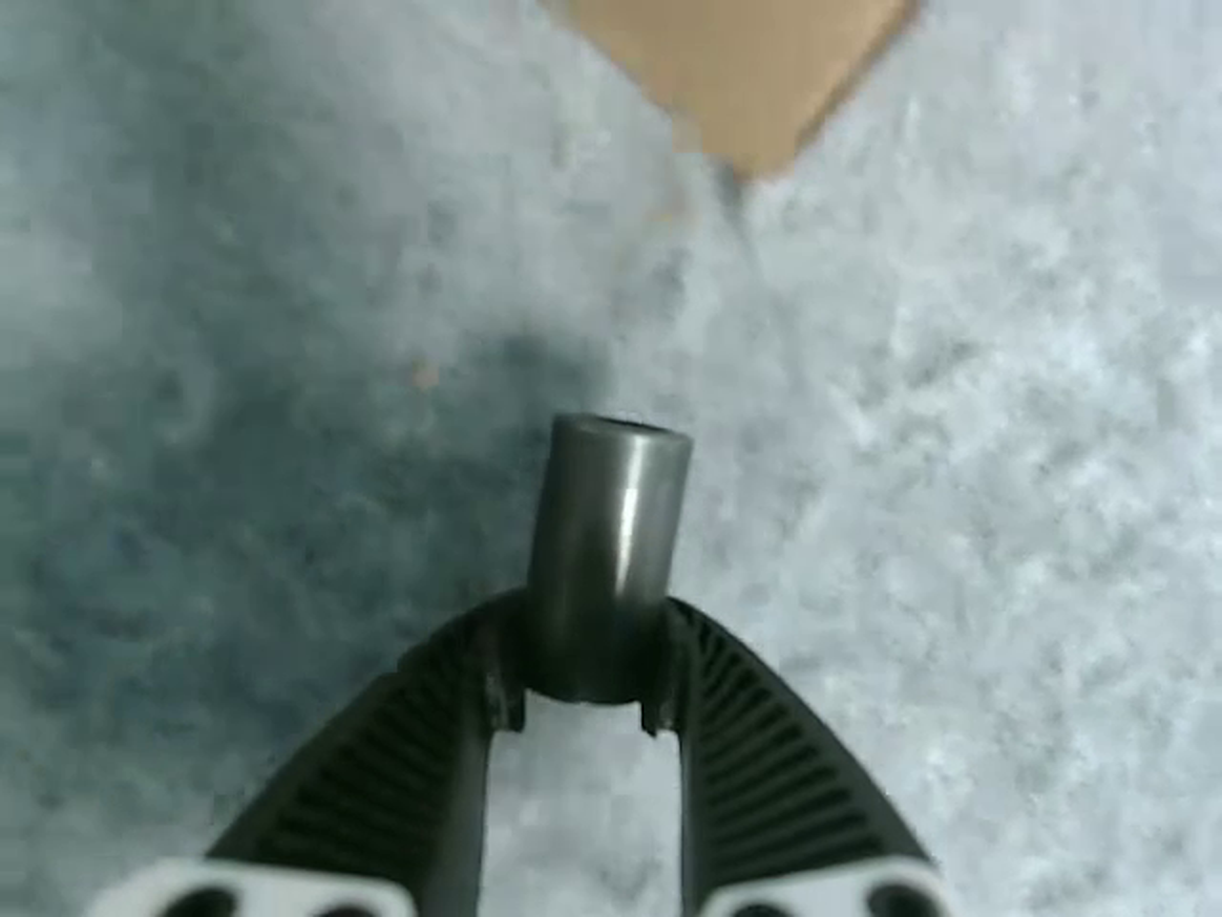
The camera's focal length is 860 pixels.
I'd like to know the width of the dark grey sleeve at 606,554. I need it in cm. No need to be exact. Best guess: 2 centimeters.
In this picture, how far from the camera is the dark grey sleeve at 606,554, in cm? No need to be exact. Close to 11 centimeters.
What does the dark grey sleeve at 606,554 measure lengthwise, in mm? Looks like 38 millimeters.
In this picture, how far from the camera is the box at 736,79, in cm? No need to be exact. Around 13 centimeters.
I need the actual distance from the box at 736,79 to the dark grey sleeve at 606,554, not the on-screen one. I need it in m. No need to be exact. Around 0.08 meters.
